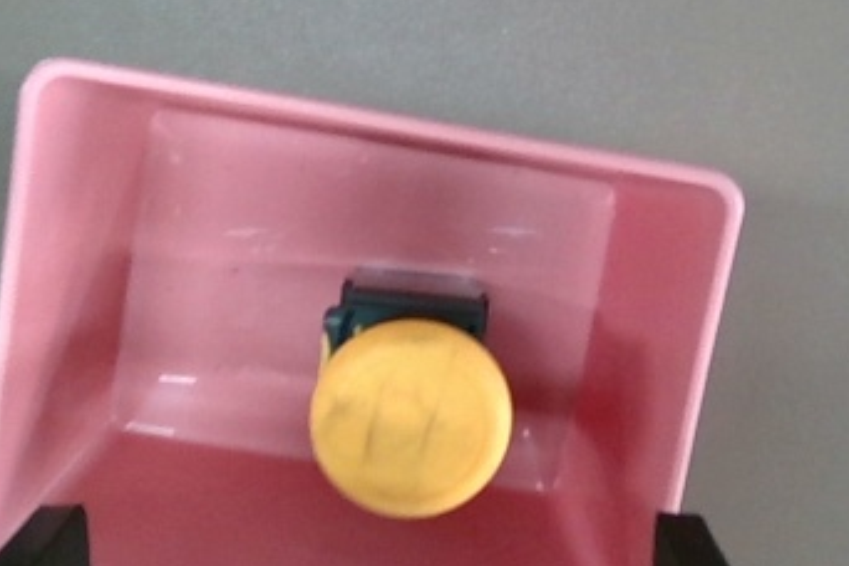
(1) How much jaw opening does the button located at (408, 420) require?
Solution: 3.8cm
(2) Give an estimate of the distance between the bin located at (390, 125) and the button located at (408, 420).
Solution: 5.7cm
(3) I want to know how far the button located at (408, 420) is from the camera.
Solution: 18.3cm
